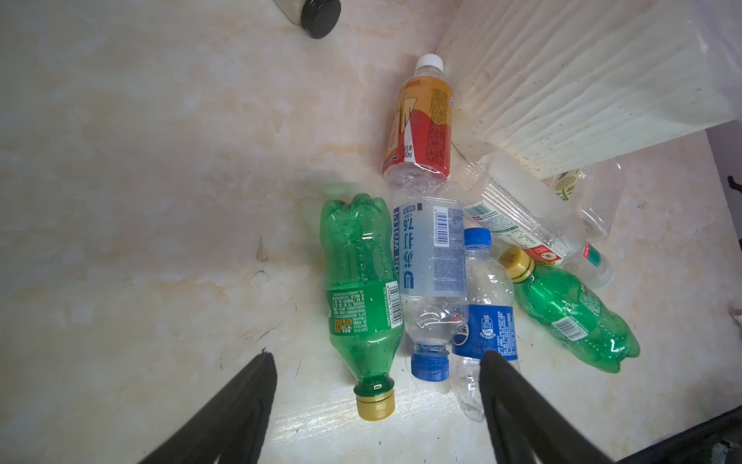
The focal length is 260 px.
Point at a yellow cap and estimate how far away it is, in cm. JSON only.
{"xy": [375, 406], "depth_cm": 18.9}
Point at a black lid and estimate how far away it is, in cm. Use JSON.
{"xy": [313, 16], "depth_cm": 25.2}
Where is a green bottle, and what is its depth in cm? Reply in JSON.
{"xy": [364, 308], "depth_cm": 18.3}
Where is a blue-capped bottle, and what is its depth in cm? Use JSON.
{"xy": [488, 332], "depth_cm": 21.7}
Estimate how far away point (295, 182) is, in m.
0.242
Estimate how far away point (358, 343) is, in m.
0.183
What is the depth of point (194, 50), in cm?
23.5
